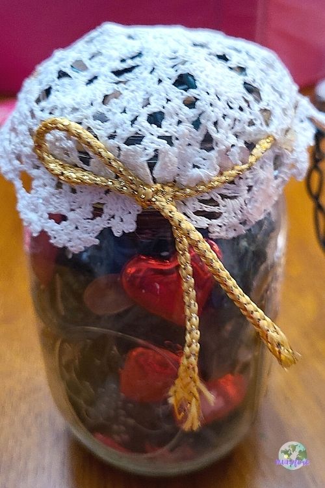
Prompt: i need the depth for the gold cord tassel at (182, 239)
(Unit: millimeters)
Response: 221 mm or so.

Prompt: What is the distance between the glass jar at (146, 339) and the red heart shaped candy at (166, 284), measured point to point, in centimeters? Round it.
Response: ~2 cm

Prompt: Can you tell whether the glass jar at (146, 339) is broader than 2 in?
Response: Yes.

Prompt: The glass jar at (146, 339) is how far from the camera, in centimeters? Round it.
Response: It's roughly 25 cm from the lens.

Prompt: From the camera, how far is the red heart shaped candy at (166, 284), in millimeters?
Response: Looks like 241 mm.

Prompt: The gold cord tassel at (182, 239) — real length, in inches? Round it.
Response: Approximately 4 in.

